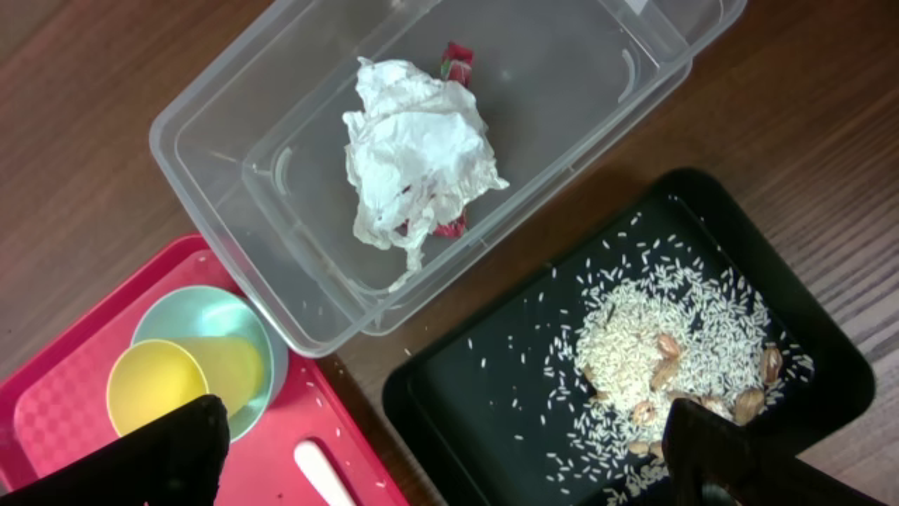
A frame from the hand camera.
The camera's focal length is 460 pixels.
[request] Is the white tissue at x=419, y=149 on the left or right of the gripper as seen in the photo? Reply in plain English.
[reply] With respect to the fingers, the white tissue at x=419, y=149 is located on the left.
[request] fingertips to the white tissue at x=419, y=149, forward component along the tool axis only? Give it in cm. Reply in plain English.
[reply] Counting only the direction the gripper points, the white tissue at x=419, y=149 is ahead of the jaw tips by 24.1cm.
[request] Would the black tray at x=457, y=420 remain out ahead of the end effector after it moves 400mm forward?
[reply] No.
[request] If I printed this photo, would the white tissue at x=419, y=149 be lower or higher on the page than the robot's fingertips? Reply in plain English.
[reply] The white tissue at x=419, y=149 is higher in the photo.
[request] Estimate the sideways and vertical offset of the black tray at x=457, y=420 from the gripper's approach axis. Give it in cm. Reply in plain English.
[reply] Aligning the claw with the black tray at x=457, y=420 in the gripper's own frame takes 0.8cm to the right and 19.2cm down.
